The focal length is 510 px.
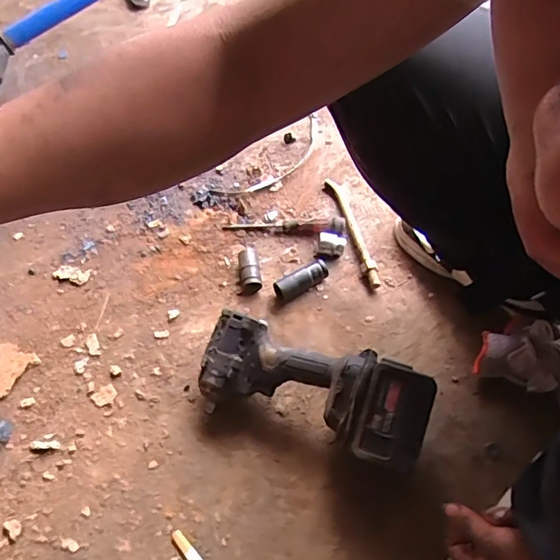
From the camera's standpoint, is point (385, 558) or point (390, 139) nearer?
point (390, 139)

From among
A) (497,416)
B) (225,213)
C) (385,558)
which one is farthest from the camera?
(225,213)

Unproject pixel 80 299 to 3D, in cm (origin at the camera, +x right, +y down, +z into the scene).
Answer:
(-28.8, 2.8, 73.5)

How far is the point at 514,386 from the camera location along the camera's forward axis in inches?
25.25

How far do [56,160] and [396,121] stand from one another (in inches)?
10.74

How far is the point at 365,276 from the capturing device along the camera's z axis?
2.433 feet

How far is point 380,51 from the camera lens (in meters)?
0.311

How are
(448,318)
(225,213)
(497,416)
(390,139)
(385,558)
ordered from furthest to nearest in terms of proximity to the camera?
(225,213)
(448,318)
(497,416)
(385,558)
(390,139)

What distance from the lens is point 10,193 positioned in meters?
0.299

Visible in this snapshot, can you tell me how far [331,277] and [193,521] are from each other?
1.207 ft

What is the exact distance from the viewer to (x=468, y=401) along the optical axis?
0.643 metres

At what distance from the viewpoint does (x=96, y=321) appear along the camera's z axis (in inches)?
28.11

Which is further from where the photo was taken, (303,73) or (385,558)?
(385,558)

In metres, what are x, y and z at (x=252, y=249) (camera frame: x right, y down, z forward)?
(-0.041, -0.046, 0.767)

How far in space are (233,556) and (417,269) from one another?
0.450 m

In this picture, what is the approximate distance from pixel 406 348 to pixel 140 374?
35.5cm

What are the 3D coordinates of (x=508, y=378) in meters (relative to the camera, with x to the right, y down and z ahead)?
(0.289, 0.124, 0.644)

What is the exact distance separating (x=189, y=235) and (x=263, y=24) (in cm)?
51.0

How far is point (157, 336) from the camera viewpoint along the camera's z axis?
701 mm

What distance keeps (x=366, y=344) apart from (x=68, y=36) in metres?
0.906

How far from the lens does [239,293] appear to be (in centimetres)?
73.6

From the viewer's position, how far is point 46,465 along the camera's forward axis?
0.603m
